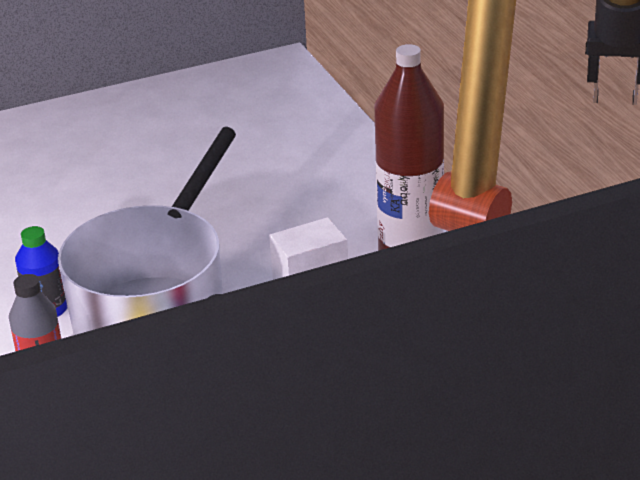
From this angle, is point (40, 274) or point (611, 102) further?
point (611, 102)

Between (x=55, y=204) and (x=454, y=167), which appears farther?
(x=55, y=204)

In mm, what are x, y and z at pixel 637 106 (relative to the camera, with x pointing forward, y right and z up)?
(4134, 885, 372)

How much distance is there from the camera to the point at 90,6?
92.85 inches

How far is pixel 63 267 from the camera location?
1.850 m

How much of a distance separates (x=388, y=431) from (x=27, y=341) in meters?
0.678

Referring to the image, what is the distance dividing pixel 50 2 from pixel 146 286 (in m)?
0.598

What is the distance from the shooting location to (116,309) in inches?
69.83

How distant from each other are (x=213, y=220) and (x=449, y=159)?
6.309ft

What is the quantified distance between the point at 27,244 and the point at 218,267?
246 millimetres

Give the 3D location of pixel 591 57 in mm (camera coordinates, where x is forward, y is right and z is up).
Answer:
(2022, 370, 249)

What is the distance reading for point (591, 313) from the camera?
121.9 cm

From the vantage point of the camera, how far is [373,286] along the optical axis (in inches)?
43.75

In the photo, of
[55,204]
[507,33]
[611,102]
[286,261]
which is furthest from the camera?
[611,102]

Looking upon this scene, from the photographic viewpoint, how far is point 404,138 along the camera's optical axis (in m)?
1.849

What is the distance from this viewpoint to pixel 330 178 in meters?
2.176

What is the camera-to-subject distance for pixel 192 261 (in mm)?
1948

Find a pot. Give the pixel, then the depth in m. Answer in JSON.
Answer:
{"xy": [143, 256], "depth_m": 1.964}
